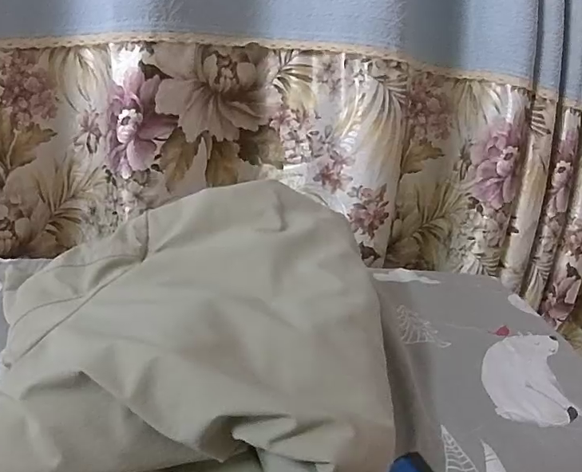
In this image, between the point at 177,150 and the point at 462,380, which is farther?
the point at 177,150

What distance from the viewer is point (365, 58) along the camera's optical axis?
1.701 feet

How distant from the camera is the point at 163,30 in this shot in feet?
1.581

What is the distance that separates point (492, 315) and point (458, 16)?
38.4 centimetres

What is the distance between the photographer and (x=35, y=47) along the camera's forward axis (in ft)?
1.623

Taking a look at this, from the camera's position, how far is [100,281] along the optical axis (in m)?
0.302

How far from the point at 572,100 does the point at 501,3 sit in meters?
0.155

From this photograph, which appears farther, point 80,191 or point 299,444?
point 80,191

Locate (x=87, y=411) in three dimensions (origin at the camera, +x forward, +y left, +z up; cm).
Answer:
(18.4, 8.4, -7.3)

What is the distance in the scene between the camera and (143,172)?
523 millimetres

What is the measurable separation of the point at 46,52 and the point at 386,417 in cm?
53.9

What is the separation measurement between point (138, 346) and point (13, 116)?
443mm

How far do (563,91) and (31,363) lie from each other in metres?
0.661

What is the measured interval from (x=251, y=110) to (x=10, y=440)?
1.611 feet

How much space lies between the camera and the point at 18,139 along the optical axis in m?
0.515

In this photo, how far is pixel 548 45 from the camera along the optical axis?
528 millimetres

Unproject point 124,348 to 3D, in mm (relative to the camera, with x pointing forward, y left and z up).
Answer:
(191, 69, -46)

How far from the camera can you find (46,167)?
0.556 m

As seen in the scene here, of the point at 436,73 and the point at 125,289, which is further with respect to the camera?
the point at 436,73

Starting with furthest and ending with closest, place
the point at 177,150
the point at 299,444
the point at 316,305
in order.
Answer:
the point at 177,150, the point at 316,305, the point at 299,444

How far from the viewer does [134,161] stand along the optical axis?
0.517m

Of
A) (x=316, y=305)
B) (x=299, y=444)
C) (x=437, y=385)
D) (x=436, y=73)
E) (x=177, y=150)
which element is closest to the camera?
(x=299, y=444)

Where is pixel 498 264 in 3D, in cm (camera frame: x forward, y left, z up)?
(62.3, -28.3, -2.8)
